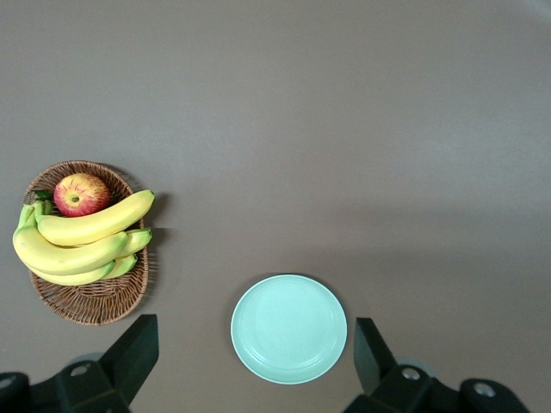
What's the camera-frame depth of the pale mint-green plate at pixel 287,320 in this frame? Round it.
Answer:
59 centimeters
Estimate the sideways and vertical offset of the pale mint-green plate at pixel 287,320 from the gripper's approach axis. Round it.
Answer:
3 centimeters right, then 17 centimeters down
